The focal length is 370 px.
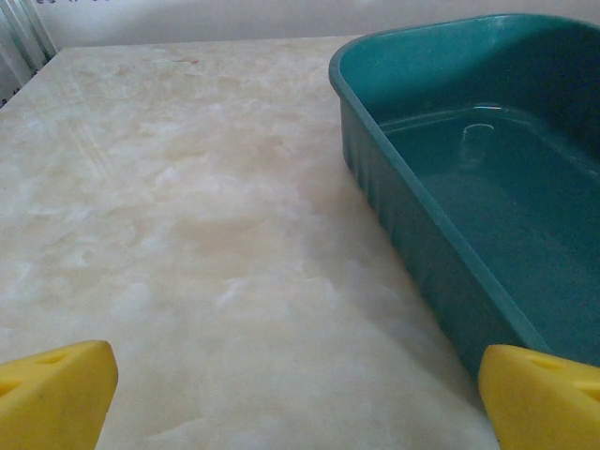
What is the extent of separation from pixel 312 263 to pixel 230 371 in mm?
67

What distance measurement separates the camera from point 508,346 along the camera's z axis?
0.087 metres

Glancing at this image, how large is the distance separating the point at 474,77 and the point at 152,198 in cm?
22.8

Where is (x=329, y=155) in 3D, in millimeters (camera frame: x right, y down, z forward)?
(24, -50, 251)

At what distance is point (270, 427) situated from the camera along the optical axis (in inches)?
5.59

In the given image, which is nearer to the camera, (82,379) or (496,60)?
(82,379)

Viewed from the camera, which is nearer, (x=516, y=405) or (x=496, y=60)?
(x=516, y=405)

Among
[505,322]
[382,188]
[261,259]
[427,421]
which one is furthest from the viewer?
[261,259]

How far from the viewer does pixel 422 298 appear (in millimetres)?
174

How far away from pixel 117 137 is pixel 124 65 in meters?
0.129

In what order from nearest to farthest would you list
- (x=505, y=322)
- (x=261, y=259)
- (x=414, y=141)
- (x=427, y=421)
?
(x=505, y=322) < (x=427, y=421) < (x=261, y=259) < (x=414, y=141)

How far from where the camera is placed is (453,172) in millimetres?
228

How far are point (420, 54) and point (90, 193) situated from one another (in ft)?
0.754

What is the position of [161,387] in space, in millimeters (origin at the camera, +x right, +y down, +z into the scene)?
(-56, 67, 154)

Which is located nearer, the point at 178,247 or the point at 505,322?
the point at 505,322

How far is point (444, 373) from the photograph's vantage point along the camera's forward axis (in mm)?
152

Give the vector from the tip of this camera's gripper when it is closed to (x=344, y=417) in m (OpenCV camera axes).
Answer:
(0.019, 0.040, 0.049)

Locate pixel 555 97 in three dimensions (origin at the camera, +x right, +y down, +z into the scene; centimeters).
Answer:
(17.7, -8.9, 24.6)

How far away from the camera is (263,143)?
10.39 inches

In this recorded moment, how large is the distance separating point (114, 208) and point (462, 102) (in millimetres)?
245

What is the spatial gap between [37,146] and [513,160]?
0.337 metres

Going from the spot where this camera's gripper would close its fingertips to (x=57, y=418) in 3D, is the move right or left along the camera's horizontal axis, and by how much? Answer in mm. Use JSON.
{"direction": "left", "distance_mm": 48}

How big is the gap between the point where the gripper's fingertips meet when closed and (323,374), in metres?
0.068

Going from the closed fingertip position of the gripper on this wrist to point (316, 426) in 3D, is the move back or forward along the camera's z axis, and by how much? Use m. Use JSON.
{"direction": "forward", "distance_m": 0.048}

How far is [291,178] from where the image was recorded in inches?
9.34

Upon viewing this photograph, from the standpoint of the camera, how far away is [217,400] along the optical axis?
15.0 centimetres

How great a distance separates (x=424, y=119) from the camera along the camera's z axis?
26.1 cm
